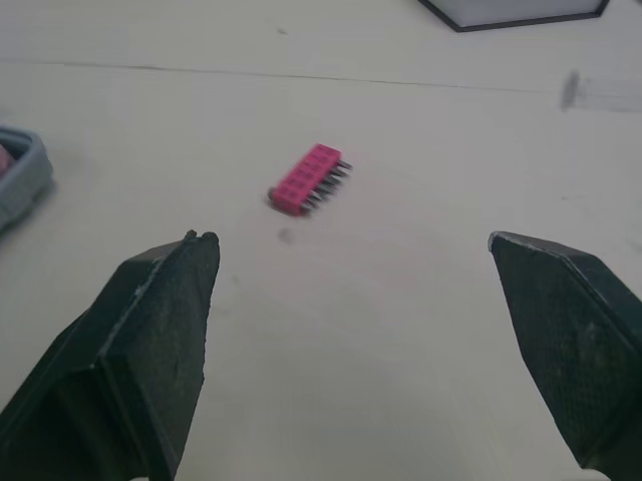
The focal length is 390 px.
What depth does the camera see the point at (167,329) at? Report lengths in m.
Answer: 0.066 m
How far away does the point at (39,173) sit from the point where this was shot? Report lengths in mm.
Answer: 189 mm
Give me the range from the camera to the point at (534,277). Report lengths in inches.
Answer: 3.2 in
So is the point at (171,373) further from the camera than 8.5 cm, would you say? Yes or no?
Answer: No
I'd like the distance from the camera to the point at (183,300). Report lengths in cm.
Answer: 7.4 cm
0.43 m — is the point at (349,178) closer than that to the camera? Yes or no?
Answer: Yes
